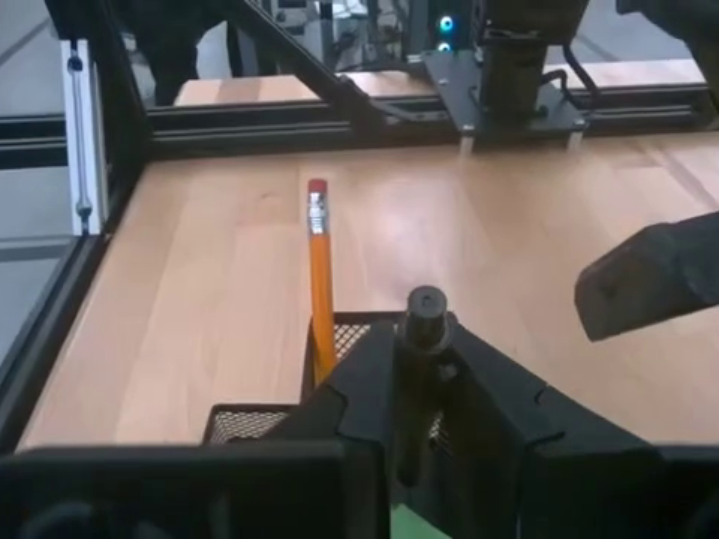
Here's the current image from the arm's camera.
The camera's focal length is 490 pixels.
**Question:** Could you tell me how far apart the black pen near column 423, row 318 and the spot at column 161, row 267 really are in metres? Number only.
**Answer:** 0.301

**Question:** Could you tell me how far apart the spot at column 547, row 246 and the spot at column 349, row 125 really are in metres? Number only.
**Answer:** 0.215

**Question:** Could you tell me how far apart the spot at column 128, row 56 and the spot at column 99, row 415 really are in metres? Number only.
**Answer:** 0.301

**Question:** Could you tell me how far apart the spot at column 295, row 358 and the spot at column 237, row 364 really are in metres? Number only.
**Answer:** 0.034

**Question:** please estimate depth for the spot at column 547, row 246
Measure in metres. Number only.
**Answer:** 0.351

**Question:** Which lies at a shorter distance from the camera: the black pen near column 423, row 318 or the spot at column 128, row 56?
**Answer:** black pen near column 423, row 318

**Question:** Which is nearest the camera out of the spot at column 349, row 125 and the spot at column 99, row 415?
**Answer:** spot at column 99, row 415

